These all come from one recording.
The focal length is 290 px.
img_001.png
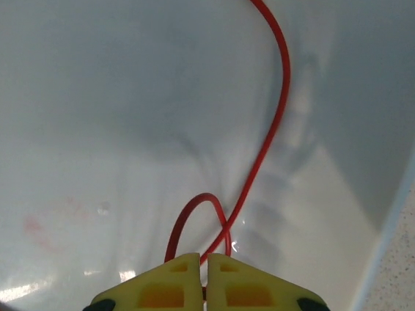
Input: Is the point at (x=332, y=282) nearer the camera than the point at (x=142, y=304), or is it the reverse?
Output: point at (x=142, y=304)
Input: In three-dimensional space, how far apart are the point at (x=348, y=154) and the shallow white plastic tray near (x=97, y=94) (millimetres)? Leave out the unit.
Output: 92
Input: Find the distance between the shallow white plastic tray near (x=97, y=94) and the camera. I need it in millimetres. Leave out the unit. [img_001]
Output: 103
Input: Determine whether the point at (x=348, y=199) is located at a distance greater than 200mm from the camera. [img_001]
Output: No.
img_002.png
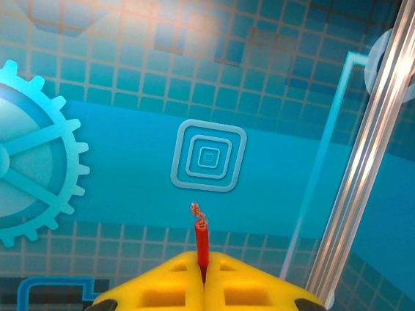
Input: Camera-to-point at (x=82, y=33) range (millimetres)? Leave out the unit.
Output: 380
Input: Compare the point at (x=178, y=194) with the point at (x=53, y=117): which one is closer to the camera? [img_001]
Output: point at (x=53, y=117)
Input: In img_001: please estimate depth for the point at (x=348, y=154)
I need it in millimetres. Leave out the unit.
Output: 103
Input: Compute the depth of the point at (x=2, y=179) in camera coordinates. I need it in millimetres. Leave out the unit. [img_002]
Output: 409
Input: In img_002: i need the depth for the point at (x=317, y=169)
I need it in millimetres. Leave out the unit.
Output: 516
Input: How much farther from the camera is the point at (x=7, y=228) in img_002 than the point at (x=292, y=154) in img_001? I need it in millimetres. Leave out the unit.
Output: 304
